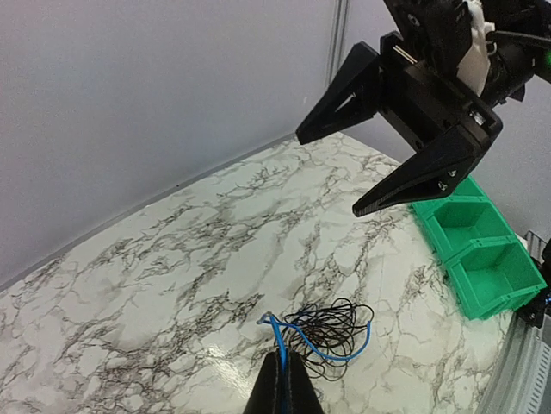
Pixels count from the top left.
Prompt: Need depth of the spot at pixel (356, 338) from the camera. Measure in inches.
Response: 15.6 in.

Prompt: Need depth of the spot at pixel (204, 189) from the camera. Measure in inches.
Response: 24.8 in.

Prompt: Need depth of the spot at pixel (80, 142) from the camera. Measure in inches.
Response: 16.8 in.

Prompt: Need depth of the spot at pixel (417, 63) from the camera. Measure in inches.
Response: 6.1 in.

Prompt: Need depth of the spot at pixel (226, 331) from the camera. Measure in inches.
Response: 15.6 in.

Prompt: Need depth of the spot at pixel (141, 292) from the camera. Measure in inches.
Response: 16.9 in.

